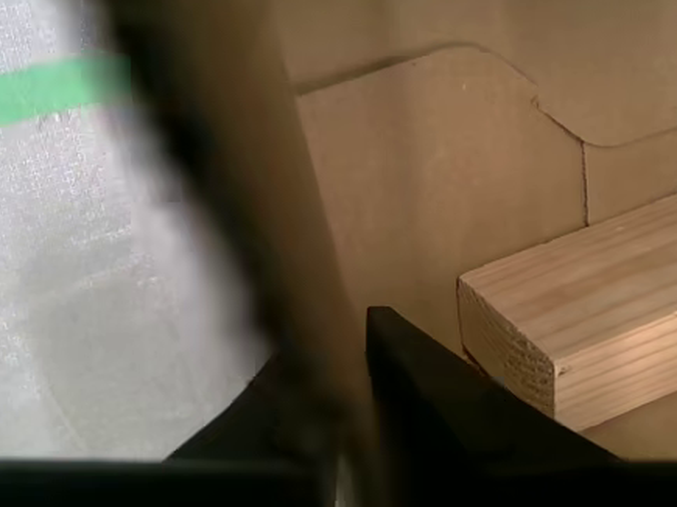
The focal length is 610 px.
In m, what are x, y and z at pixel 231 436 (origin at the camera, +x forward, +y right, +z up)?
(0.061, -0.011, -0.018)

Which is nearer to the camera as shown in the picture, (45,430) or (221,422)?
(221,422)

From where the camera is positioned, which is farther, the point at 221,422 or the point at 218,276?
the point at 218,276

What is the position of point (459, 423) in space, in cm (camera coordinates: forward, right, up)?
(6.5, 1.3, -1.8)

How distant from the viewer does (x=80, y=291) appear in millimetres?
215

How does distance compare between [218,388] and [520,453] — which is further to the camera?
[218,388]

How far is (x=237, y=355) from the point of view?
9.09 inches

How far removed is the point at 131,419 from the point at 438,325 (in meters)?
0.12

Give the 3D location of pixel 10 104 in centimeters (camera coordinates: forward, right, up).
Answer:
(20.4, -11.5, 5.2)

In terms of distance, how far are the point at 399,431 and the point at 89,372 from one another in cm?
16.9

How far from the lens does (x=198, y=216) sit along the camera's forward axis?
0.736 ft

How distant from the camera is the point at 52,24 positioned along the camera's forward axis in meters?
0.20

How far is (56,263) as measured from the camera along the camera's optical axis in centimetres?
21.2

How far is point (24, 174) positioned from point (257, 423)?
18.2cm

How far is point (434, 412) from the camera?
69mm

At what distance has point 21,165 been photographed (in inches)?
8.12

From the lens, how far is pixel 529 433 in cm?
6.4

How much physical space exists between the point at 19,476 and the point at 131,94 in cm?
20.2

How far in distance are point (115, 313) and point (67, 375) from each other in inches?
1.12

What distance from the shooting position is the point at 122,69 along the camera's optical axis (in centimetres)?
21.2

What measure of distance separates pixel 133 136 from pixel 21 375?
95 mm
